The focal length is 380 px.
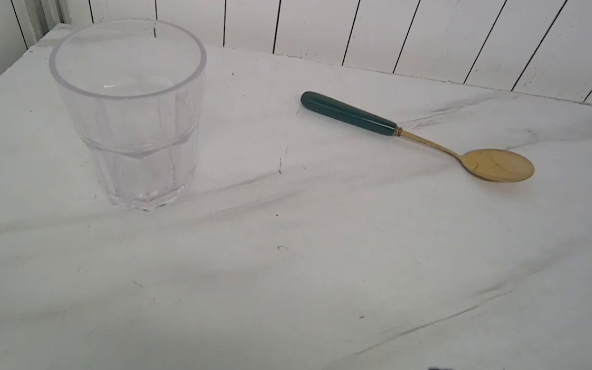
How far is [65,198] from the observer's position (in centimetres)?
22.9

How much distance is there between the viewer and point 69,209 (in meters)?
0.22

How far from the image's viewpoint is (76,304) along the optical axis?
0.19 meters

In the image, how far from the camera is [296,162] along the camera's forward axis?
0.963 ft

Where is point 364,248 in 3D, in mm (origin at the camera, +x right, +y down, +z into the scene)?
(41, 37, 253)

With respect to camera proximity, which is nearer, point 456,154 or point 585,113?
point 456,154

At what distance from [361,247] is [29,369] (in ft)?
0.64

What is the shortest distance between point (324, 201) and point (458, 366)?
11.5cm

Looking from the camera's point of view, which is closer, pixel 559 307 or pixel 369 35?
pixel 559 307

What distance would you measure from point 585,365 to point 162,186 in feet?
0.82

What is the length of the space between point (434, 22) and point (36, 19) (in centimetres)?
42.6

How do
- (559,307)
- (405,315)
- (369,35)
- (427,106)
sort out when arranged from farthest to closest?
(369,35)
(427,106)
(559,307)
(405,315)

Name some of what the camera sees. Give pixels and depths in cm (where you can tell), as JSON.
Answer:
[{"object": "gold spoon", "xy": [436, 143], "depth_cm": 34.4}, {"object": "clear cup", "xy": [129, 113]}]

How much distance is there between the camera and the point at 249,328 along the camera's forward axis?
0.661ft

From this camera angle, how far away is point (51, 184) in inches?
9.24

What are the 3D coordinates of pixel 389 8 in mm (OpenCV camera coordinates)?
(92, -168, 400)

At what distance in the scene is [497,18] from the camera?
0.41 meters

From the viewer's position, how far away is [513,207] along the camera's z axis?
30.5cm
